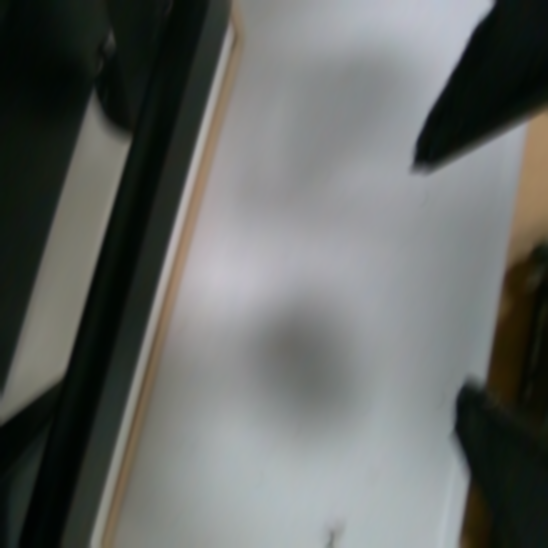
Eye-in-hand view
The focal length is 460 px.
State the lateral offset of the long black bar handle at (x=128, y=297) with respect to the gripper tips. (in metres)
Left: 0.024 m.
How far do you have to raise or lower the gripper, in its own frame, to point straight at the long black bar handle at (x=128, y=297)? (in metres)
Up: 0.031 m.
